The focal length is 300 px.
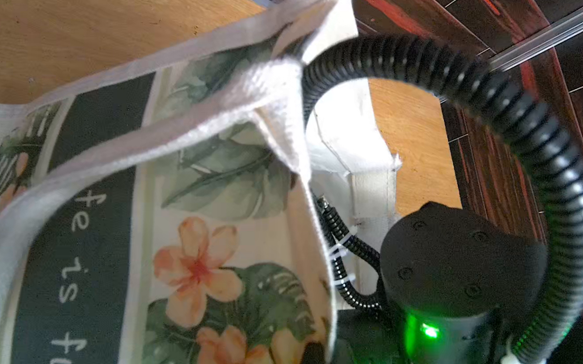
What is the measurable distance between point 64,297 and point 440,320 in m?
0.16

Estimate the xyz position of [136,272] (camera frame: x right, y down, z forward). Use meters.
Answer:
(-0.060, 0.033, 0.123)

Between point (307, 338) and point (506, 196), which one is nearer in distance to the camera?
point (307, 338)

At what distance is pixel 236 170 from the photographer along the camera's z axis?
115 millimetres

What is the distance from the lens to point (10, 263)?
5.88 inches

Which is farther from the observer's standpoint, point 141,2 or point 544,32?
point 544,32

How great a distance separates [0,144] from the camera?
0.25 metres

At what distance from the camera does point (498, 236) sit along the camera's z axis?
132 mm

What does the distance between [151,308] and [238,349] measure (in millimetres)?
40

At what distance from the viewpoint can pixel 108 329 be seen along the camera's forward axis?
0.402ft

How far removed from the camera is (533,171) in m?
0.07

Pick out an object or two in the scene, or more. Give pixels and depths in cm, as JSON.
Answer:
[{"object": "loop handle", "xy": [23, 203], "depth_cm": 13.9}]

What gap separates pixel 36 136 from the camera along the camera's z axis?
0.704ft

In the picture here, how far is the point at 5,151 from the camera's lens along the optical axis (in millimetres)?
241

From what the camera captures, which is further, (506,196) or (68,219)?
(506,196)

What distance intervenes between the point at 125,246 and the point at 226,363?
6.2 centimetres

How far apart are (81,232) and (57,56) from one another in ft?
0.79

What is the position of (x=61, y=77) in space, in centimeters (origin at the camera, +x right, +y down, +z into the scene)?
(-20.9, -9.0, 29.7)
